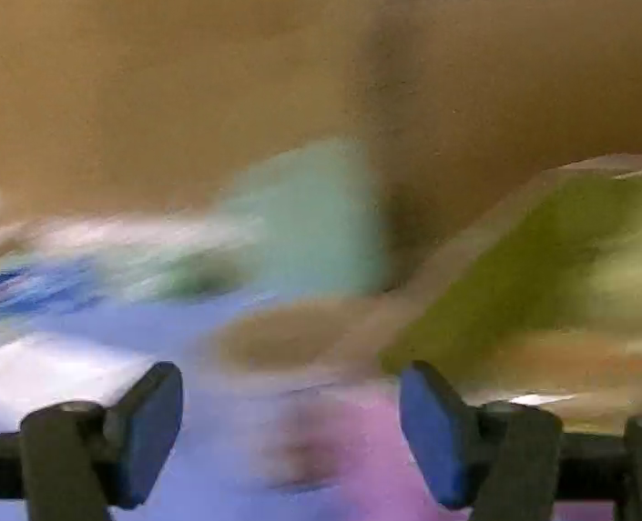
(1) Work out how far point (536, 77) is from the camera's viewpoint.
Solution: 44.7 centimetres
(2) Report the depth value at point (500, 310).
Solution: 37.6 centimetres
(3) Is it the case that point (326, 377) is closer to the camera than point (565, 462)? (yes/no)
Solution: No
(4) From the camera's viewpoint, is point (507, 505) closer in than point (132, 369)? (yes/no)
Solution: Yes
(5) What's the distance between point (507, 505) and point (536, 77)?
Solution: 42.8 centimetres
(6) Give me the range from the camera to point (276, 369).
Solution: 27.6 centimetres
